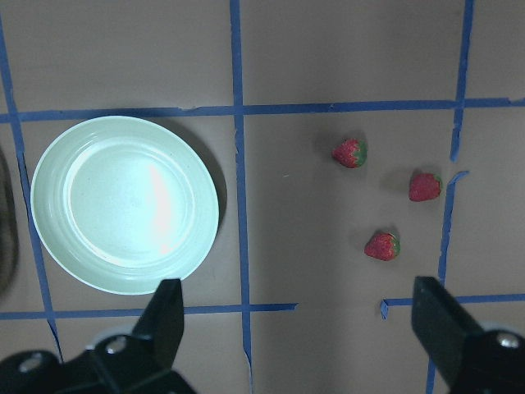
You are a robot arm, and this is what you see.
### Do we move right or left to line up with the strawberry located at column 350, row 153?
Right

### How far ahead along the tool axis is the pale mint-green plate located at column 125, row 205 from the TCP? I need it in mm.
Around 269 millimeters

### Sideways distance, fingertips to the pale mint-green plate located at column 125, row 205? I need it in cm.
18.0 centimeters to the left

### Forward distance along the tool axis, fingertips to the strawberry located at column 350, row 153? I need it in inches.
Around 10.3 inches

